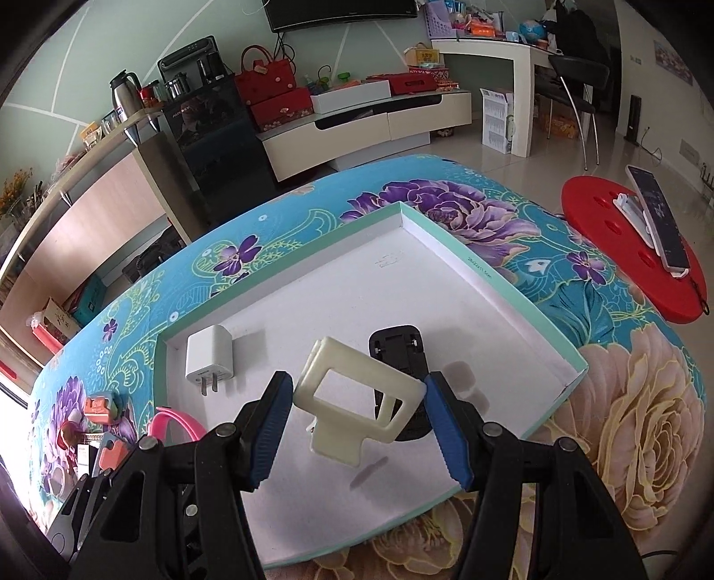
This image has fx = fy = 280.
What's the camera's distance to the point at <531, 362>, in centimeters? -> around 16.5 centimeters
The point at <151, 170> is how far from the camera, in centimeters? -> around 64.7 centimeters
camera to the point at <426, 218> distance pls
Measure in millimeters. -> around 239 millimeters
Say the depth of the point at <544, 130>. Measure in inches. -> around 57.8 inches
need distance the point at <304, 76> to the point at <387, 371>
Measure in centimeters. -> around 165.2 centimeters
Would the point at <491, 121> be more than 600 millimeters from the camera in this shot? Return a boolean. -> true
